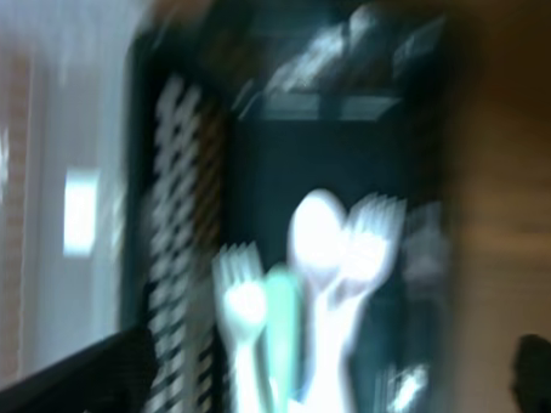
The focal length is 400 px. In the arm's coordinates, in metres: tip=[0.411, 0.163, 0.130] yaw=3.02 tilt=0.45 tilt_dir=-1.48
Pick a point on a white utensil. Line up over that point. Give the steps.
White utensil: at (237, 271)
Spot straight below the gripper: (357, 280)
Offset right in the image ≈ -0.072 m
Offset up in the image ≈ 0.003 m
Image right, in the arm's axes = (cos(yaw), sin(yaw)) = (cos(3.02), sin(3.02)) = (-0.993, 0.121)
Image up, in the arm's axes = (-sin(yaw), cos(yaw)) = (-0.121, -0.993)
Move = offset right × image right + offset up × image up = -0.072 × (-0.993, 0.121) + 0.003 × (-0.121, -0.993) = (0.071, -0.012) m
Goal = tip + move = (0.411, 0.163) + (0.071, -0.012) = (0.482, 0.151) m
Distance to move = √(0.071² + (-0.012)²) = 0.072 m
Lined up already (within 0.02 m)? 0.072 ≥ 0.02, so no
